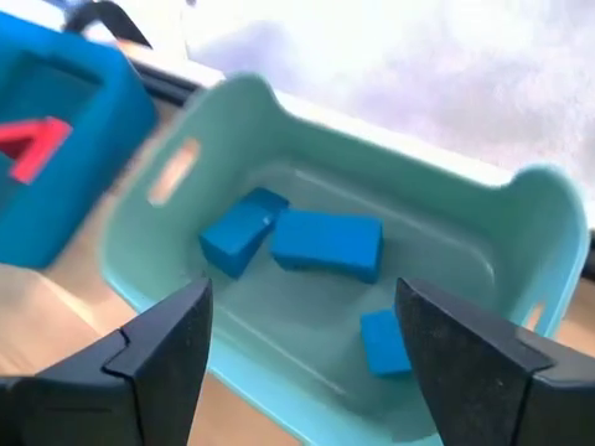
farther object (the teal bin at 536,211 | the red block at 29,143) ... the red block
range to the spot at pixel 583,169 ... 44.0 inches
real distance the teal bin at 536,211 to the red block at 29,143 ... 15.2 inches
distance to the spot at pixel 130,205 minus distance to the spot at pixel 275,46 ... -53.3 inches
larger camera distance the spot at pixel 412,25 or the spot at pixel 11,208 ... the spot at pixel 412,25
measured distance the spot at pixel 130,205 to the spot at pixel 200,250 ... 2.7 inches
